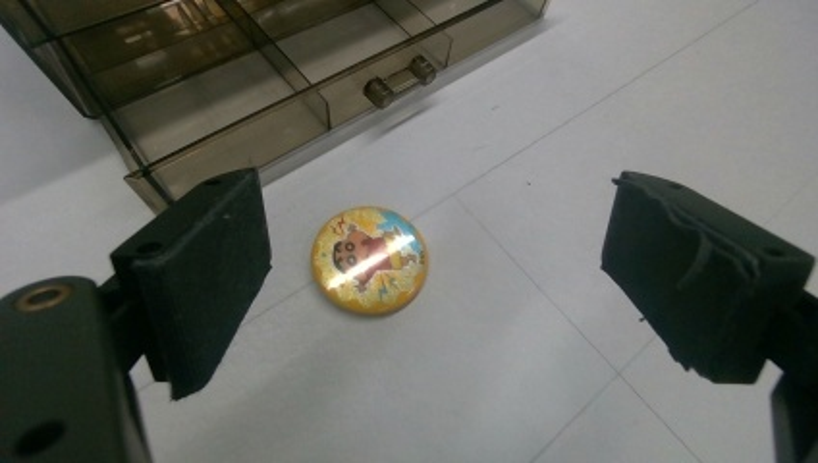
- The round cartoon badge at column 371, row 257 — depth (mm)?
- ~156 millimeters
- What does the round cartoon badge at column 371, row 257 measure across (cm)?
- ~4.2 centimeters
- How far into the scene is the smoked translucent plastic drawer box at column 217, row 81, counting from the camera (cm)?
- ~20.0 centimeters
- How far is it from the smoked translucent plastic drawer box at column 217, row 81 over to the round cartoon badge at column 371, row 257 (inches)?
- ~4.8 inches
